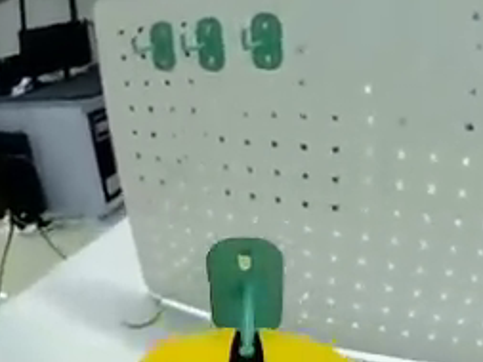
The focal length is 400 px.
### open gripper how much for the green hook at (245, 282)?
25 millimetres.

### Which has the lower depth value, the green hook at (245, 282) or the pegboard at (451, 187)?
The green hook.

